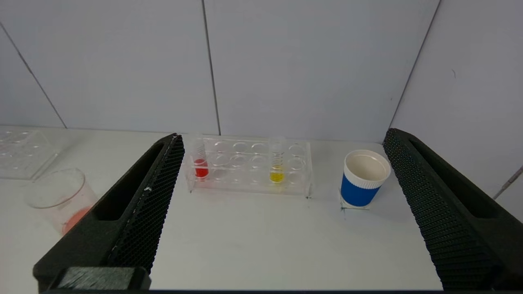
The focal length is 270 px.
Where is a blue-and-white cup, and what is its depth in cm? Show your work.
Pixel: (367, 166)
Edges: (361, 206), (370, 150)
Size in the image = √((370 − 361)² + (206 − 150)²) = 57 px
Physical size ≈ 10.3 cm
Depth = focal length × physical size ÷ size in the image = 270 × 10.3 ÷ 57 = 48.8 cm
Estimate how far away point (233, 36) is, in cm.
49.1
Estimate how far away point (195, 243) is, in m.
0.45
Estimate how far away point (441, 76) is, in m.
0.43
